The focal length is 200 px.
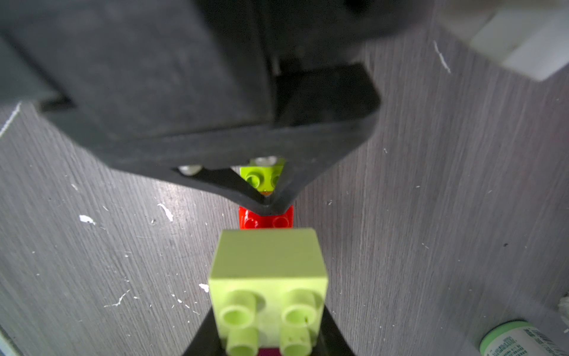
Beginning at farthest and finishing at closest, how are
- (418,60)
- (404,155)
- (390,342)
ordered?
(390,342) → (404,155) → (418,60)

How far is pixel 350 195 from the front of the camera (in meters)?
0.157

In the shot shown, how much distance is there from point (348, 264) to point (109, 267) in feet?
0.677

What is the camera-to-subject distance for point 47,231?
154mm

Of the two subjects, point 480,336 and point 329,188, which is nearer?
point 329,188

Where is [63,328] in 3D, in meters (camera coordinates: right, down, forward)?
(-0.201, 0.133, 0.189)

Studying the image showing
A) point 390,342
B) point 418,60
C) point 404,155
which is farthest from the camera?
point 390,342

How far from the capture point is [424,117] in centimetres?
13.9

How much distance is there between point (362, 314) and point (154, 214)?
217 millimetres

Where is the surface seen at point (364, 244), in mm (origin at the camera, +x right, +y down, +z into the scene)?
(79, 53, 174)

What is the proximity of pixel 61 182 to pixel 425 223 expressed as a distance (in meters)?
0.284

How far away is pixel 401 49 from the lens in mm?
124

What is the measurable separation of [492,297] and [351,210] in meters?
0.194

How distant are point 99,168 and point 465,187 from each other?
0.278 m

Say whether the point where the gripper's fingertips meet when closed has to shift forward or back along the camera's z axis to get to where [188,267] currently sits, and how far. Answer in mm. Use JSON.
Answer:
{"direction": "forward", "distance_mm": 77}

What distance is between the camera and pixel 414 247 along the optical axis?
0.178 metres

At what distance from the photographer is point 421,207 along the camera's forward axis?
0.539 ft

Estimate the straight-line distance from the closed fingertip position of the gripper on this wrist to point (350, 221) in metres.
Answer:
0.096

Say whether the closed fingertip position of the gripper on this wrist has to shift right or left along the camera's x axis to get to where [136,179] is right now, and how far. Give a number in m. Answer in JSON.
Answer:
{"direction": "left", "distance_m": 0.100}

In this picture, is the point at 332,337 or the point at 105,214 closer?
the point at 332,337

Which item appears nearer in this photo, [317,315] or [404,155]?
[317,315]

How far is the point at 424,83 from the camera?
0.131 m

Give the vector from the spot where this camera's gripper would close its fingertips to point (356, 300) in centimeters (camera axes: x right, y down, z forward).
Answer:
(8.1, 6.0, 10.2)

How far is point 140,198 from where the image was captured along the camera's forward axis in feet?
0.488

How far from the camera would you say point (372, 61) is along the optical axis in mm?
126

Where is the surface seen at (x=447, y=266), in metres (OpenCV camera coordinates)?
(0.165, 0.077, 0.189)

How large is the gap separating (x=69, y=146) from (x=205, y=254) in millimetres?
118
